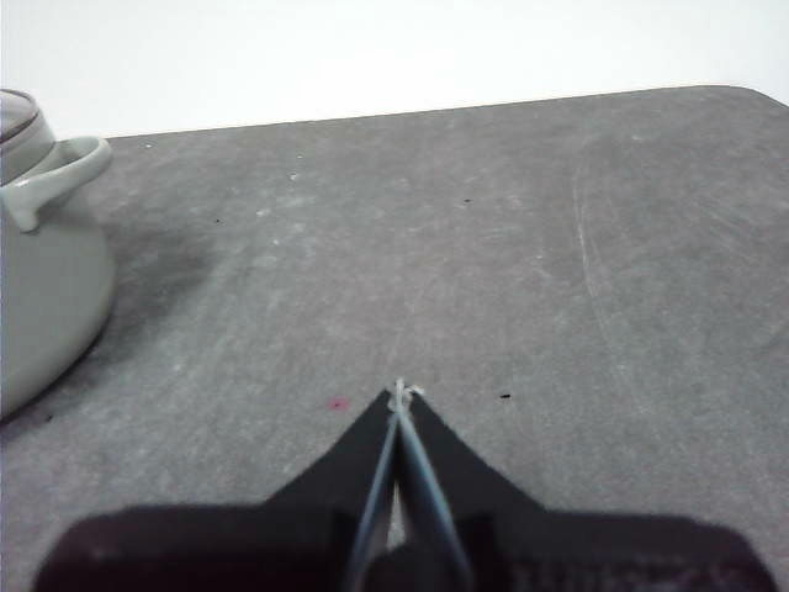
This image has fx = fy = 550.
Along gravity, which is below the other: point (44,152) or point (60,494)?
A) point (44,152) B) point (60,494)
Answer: B
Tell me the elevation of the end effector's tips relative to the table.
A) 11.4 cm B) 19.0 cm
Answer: A
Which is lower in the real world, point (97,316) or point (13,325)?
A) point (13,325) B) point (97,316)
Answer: B
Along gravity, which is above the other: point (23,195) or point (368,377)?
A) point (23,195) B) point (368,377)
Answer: A
